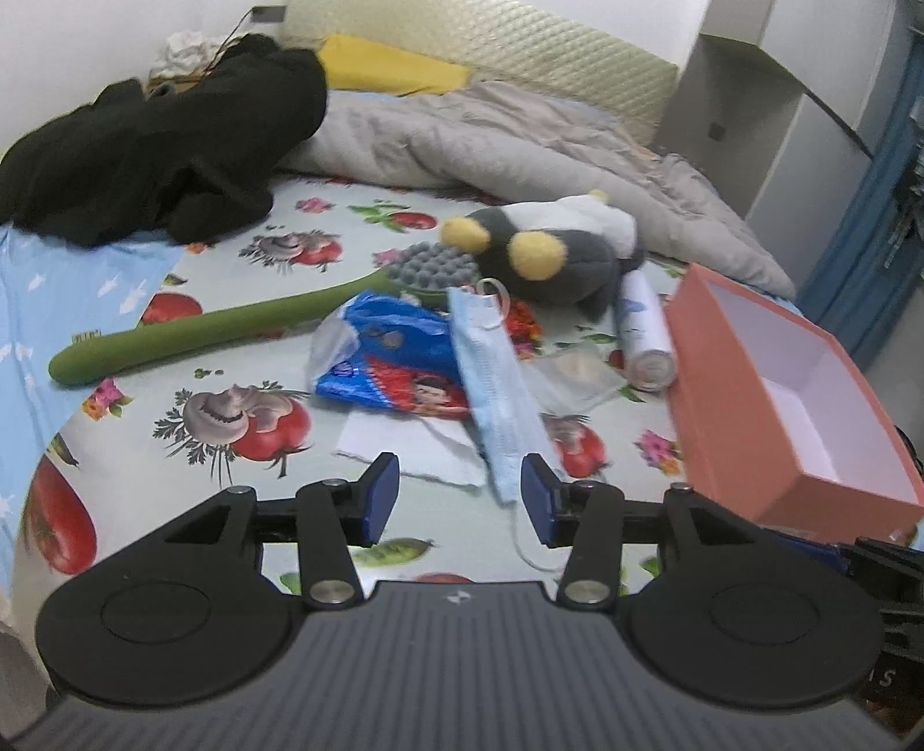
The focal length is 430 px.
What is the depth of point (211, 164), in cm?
42.5
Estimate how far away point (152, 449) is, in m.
0.248
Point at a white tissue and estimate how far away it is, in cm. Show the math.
Location: (416, 445)
Edges: (342, 429), (483, 460)
Span in pixels = √((483 − 342)² + (460 − 429)²) = 144 px
Physical span ≈ 11.1 cm
Depth = focal length × physical span / span in pixels = 430 × 11.1 / 144 = 33.1 cm
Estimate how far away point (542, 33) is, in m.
1.480
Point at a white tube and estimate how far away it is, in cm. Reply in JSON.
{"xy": [644, 330], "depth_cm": 45.4}
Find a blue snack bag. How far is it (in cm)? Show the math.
Location: (393, 359)
Edges: (311, 342), (456, 361)
Span in pixels = √((456 − 311)² + (361 − 342)²) = 146 px
Physical span ≈ 12.1 cm
Depth = focal length × physical span / span in pixels = 430 × 12.1 / 146 = 35.6 cm
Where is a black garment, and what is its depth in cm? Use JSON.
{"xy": [156, 156], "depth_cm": 38.5}
